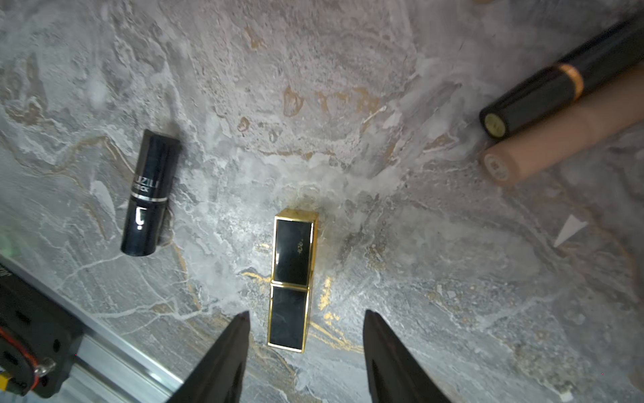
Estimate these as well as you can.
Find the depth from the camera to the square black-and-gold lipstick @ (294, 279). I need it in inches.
about 4.9 in
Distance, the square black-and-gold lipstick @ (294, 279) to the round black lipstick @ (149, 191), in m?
about 0.102 m
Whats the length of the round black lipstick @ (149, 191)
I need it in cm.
about 7.5 cm
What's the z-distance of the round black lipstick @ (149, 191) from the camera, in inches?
about 5.5 in
